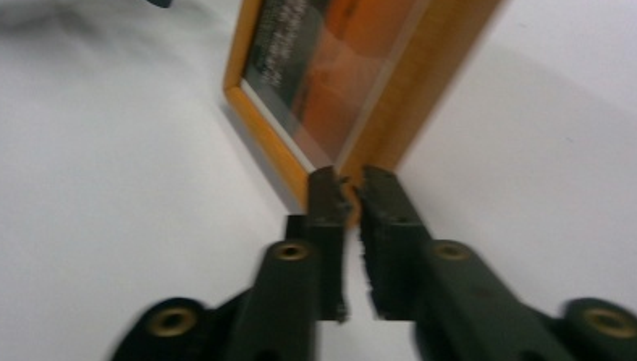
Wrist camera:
The depth gap between pixel [76, 199] and the farther pixel [569, 91] is 4.5 cm.
The depth gap between pixel [392, 224] and the farther pixel [464, 7] is 2.9 cm.
The depth gap between pixel [459, 44] and the farther pixel [185, 282] is 4.1 cm.
